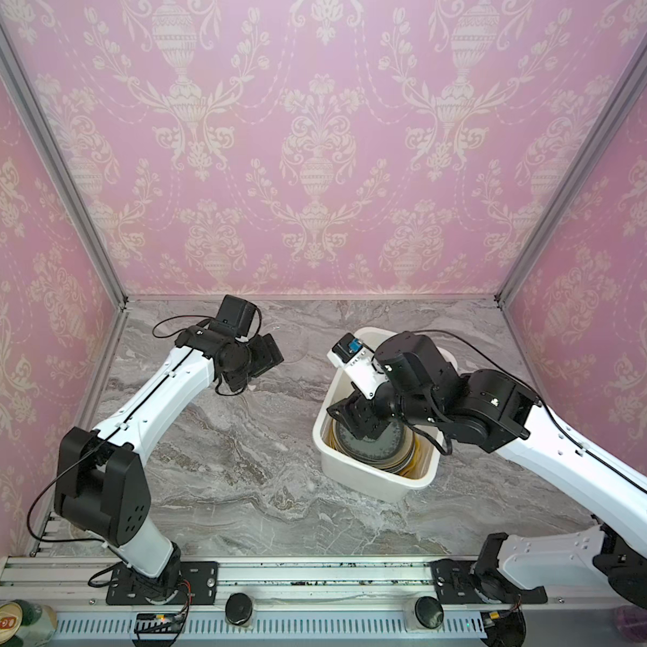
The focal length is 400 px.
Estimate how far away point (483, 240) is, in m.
1.111
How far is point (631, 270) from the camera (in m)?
0.821
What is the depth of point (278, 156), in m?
0.927
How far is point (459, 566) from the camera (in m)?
0.765
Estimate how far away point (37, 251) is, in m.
0.885
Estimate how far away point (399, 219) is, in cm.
105.8
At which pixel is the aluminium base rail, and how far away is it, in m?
(393, 592), 0.750 m
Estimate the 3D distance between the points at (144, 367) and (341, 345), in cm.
69.8
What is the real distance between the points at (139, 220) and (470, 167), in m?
0.840
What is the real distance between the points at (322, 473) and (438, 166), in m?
0.760
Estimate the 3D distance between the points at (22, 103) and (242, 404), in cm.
79.0
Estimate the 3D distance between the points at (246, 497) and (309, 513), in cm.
13.8
